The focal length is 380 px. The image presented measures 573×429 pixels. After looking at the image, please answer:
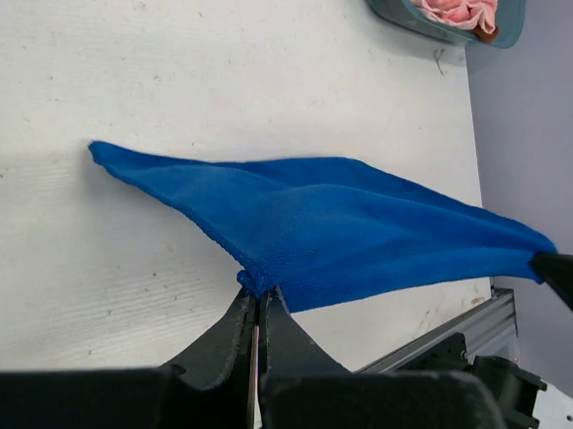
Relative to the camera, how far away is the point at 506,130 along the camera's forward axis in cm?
71.7

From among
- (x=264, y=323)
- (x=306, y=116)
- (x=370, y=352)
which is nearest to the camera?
(x=264, y=323)

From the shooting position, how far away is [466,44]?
0.735 m

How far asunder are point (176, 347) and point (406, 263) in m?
0.249

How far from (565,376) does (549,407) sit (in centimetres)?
33.5

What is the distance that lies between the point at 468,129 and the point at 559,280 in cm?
47.9

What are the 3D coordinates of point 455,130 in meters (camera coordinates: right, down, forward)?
(0.295, -0.147, 0.669)

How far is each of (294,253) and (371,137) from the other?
413 millimetres

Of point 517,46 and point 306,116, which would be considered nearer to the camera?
point 306,116

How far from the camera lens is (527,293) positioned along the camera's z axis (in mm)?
739

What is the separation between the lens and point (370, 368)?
1.671ft

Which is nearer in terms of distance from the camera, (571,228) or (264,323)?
(264,323)

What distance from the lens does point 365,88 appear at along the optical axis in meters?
0.539

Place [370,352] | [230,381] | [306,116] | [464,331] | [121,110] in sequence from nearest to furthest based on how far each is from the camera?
[230,381] < [121,110] < [306,116] < [370,352] < [464,331]

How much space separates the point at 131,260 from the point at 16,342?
10.6cm

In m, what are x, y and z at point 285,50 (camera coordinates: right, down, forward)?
(-0.002, -0.196, 0.459)

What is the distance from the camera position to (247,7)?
0.432m

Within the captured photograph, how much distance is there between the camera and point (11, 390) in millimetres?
32

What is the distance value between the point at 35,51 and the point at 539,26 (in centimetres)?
74.8

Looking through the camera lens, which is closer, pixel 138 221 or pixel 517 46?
pixel 138 221

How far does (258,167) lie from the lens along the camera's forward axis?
41.7 cm

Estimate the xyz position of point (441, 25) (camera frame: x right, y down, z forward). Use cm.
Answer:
(21.2, -25.8, 52.6)

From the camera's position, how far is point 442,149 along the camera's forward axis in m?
0.644
